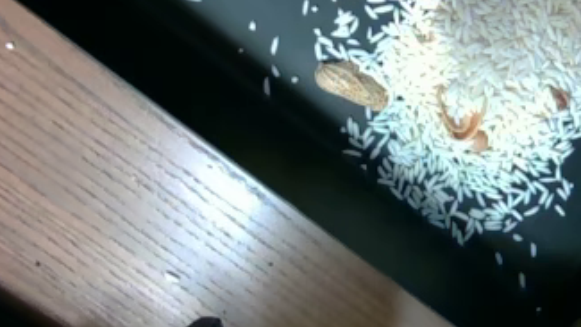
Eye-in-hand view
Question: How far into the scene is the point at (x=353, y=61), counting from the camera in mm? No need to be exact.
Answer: 209 millimetres

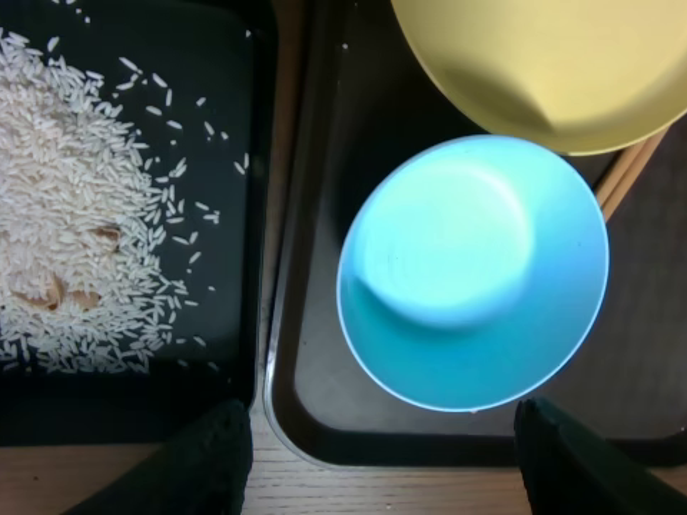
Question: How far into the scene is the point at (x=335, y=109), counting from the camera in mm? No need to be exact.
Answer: 210 millimetres

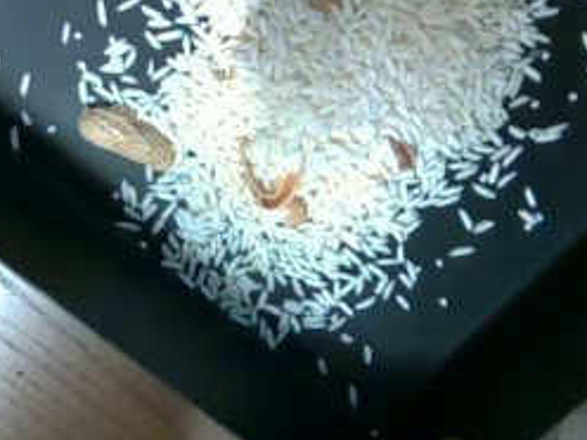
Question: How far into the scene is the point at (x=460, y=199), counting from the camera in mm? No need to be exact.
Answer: 225 millimetres

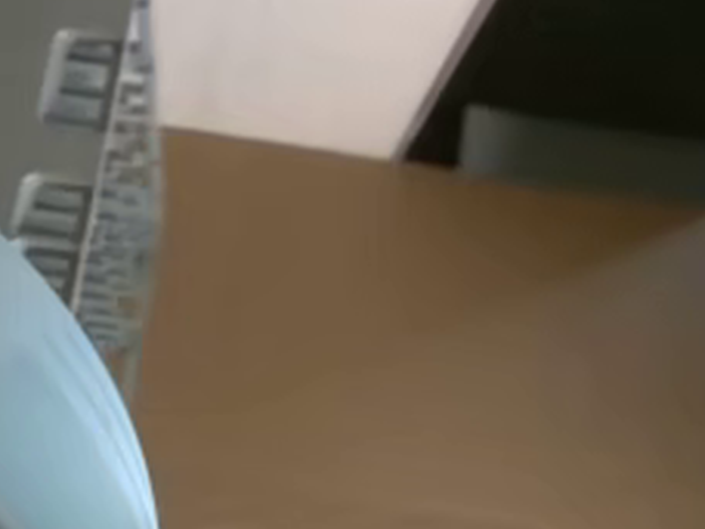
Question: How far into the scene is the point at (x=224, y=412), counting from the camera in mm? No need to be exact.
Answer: 1138 millimetres

